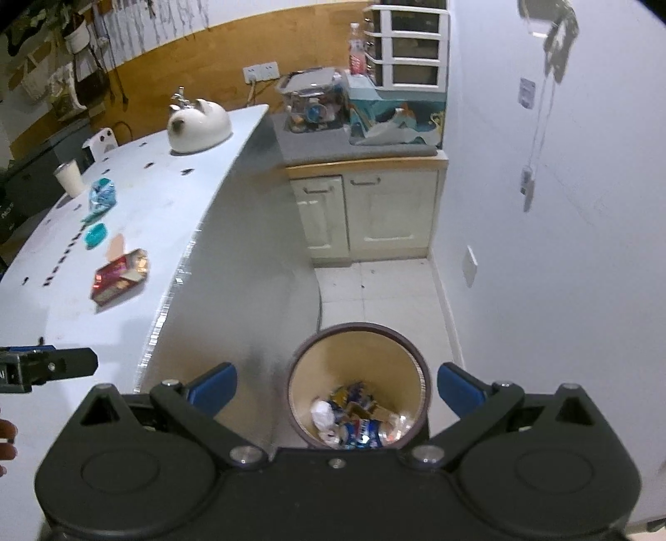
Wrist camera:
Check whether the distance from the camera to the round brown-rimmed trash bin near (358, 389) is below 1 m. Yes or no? Yes.
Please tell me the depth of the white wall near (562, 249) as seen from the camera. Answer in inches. 16.2 in.
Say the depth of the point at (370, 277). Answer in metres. 1.322 m.
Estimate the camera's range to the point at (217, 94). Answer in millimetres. 1244 mm.
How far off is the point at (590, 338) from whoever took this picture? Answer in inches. 13.5 in.
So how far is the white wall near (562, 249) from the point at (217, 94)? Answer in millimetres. 1575 mm.
